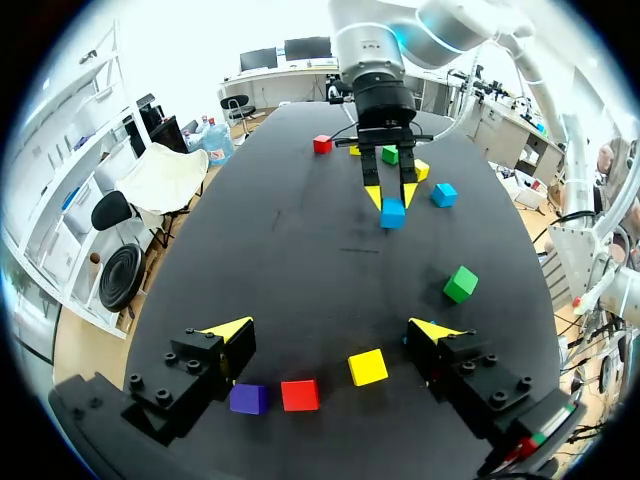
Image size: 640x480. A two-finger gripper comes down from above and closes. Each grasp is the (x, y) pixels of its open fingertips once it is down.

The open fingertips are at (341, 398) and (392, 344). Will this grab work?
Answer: Yes

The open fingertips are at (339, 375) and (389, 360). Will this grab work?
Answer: Yes

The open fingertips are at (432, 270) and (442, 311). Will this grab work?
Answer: No

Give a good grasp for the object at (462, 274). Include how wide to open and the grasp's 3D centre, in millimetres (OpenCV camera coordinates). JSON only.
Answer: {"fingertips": [[439, 275], [473, 300]], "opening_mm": 61, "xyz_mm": [164, 56, 232]}

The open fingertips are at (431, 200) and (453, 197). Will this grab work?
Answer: Yes

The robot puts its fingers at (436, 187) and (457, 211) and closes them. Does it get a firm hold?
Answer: Yes

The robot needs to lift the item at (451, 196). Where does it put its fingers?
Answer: [[431, 185], [455, 214]]

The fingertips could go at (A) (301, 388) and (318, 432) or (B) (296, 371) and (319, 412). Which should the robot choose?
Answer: B

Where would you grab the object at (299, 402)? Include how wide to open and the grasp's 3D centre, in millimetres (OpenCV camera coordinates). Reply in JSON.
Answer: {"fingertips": [[276, 395], [329, 392]], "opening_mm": 54, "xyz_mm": [-27, 149, 169]}

